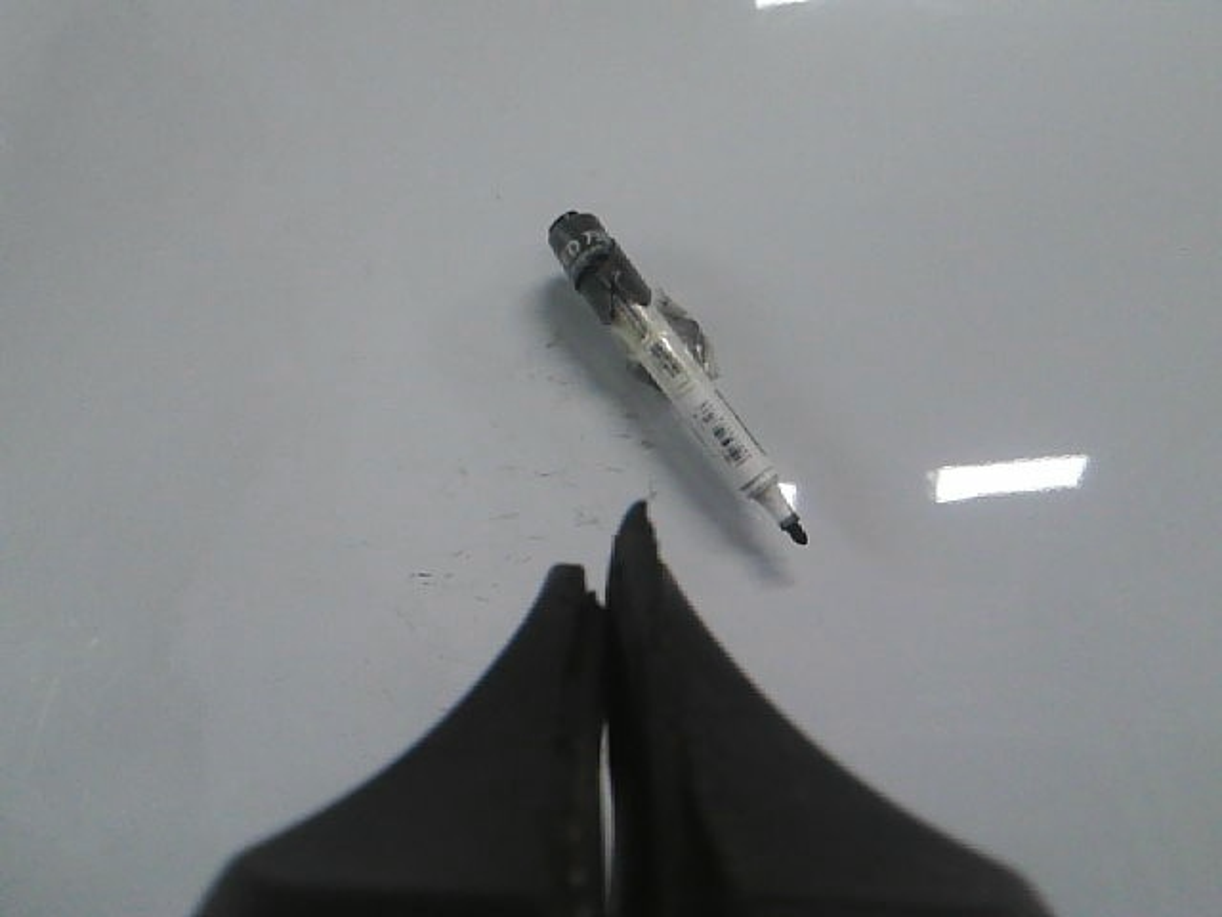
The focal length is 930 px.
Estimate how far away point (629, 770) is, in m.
0.096
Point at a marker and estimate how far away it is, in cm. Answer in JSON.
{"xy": [673, 375], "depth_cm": 31.4}
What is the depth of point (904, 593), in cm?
31.8
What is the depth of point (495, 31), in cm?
37.2
